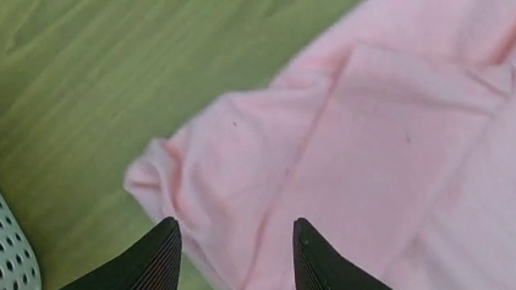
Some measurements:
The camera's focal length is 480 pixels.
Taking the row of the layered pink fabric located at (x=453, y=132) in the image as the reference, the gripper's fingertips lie below it.
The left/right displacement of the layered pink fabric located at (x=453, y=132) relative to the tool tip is 12 cm right.
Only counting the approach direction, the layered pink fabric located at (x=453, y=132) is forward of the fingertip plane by 10 cm.
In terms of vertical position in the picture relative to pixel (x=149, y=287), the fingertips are further up.
